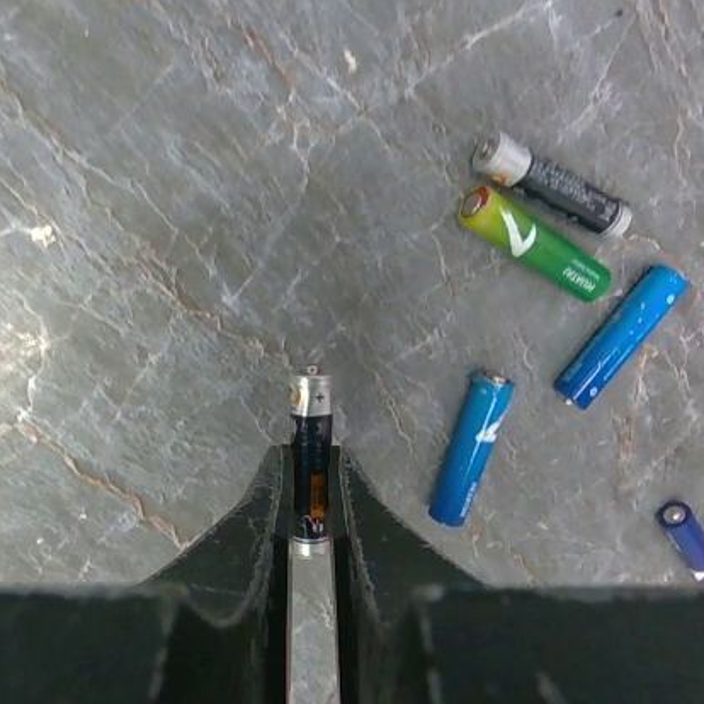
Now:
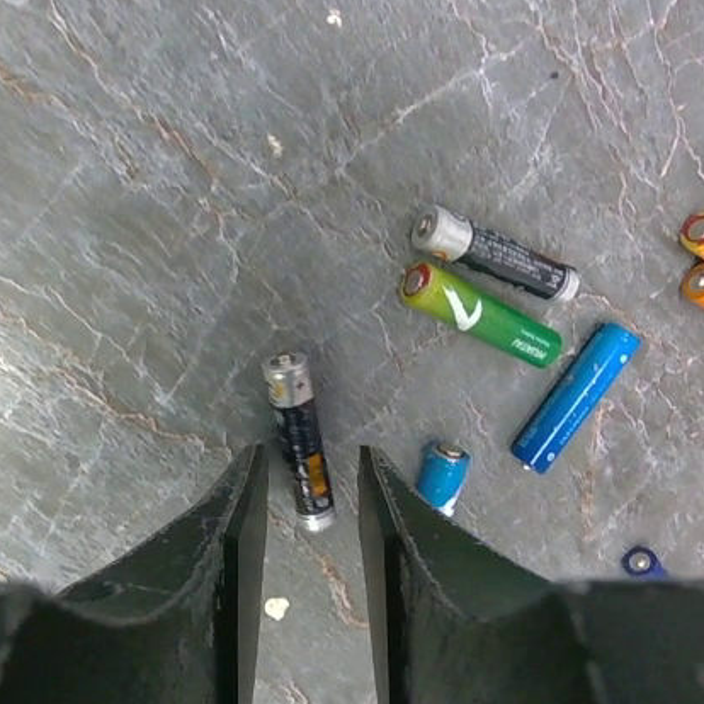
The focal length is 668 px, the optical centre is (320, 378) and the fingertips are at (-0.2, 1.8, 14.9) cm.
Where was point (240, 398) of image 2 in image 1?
[300, 306]
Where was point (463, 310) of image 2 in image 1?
[518, 233]
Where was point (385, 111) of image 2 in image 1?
[455, 36]
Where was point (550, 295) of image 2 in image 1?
[602, 228]
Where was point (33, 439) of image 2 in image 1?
[108, 327]
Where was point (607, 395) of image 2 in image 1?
[652, 339]
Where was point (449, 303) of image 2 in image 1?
[505, 225]
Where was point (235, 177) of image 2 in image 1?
[311, 89]
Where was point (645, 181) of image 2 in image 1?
[701, 126]
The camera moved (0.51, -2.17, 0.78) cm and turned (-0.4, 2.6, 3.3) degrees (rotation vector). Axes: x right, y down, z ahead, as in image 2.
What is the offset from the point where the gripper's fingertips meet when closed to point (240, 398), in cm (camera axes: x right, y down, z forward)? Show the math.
Same point in image 1: (300, 306)
Lens distortion: small
With the camera's turn undone = (300, 306) rotated by (0.4, -2.6, -3.3) degrees = (265, 303)
Shift in y = 303 - 398 = -95 px
Pixels from centre = 303 - 378 = -75 px
Depth = (focal length × move down - pixels from centre × move ahead) / shift = (668 × (-2.17) - (-75) × 0.78) / (-95) = (-1449.56 - (-58.5)) / (-95) = -1391.06 / (-95) = 14.6 cm
Right of the camera = (x - centre x) × depth / focal length = (240 - 320) × 14.6 / 668 = -1.7 cm
Down from the camera = (y - centre y) × depth / focal length = (398 - 378) × 14.6 / 668 = 0.4 cm
From the fingertips = (right, down, depth) - fingertips = (-1.7, 0.4, 14.6) - (-0.2, 1.8, 14.9) = (-1.5, -1.4, -0.3) cm
Is that point where the fingertips would close? maybe
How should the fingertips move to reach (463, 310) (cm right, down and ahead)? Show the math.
Same point in image 1: (518, 233)
Lens distortion: small
With the camera's turn undone = (518, 233) rotated by (0.4, -2.6, -3.3) degrees = (477, 220)
Shift in y = 220 - 310 = -90 px
Pixels from centre = 220 - 378 = -158 px
Depth = (focal length × move down - pixels from centre × move ahead) / shift = (668 × (-2.17) - (-158) × 0.78) / (-90) = (-1449.56 - (-123.24)) / (-90) = -1326.32 / (-90) = 14.7 cm
Right of the camera = (x - centre x) × depth / focal length = (463 - 320) × 14.7 / 668 = 3.1 cm
Down from the camera = (y - centre y) × depth / focal length = (310 - 378) × 14.7 / 668 = -1.5 cm
From the fingertips = (right, down, depth) - fingertips = (3.1, -1.5, 14.7) - (-0.2, 1.8, 14.9) = (3.3, -3.3, -0.2) cm
Is that point where the fingertips would close? no
